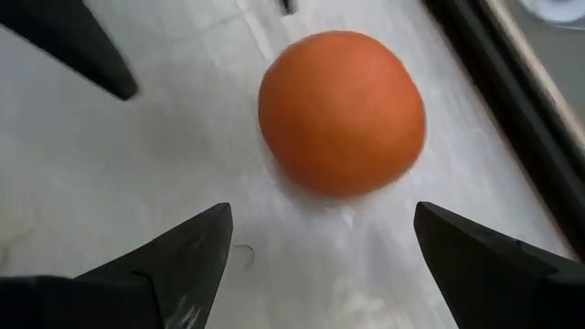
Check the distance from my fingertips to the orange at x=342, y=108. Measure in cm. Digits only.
4
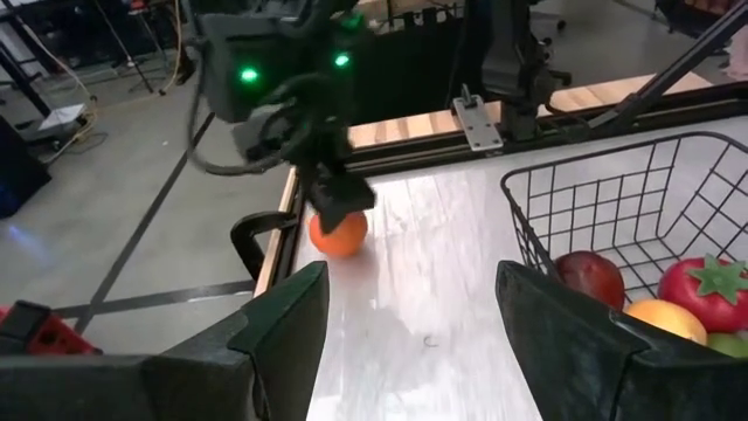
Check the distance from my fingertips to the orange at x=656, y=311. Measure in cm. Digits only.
30
